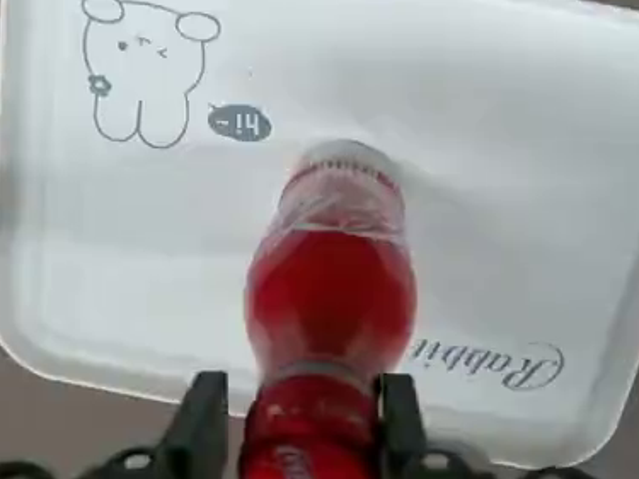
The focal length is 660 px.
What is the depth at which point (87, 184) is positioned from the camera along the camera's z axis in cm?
30.7

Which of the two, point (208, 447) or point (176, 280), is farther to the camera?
point (176, 280)

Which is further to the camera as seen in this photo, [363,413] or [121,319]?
[121,319]

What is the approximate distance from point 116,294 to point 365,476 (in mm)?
225

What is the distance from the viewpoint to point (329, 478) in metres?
0.126

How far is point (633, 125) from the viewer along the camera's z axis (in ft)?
0.919

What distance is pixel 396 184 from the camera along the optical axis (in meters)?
0.292

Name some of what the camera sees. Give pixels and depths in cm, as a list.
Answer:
- cap (307,473): 12.6 cm

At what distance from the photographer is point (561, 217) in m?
0.297

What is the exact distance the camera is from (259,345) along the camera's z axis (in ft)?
0.552

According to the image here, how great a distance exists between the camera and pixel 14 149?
0.303m

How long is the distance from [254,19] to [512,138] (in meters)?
0.123

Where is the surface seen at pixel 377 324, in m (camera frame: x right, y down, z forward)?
(0.015, 0.022, 0.172)

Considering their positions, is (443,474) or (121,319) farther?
(121,319)

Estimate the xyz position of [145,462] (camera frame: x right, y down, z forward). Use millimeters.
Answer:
(-28, 36, 111)

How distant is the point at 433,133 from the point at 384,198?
0.187ft

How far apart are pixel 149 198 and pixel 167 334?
0.230ft

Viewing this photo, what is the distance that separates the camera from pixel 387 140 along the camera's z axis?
0.953 ft
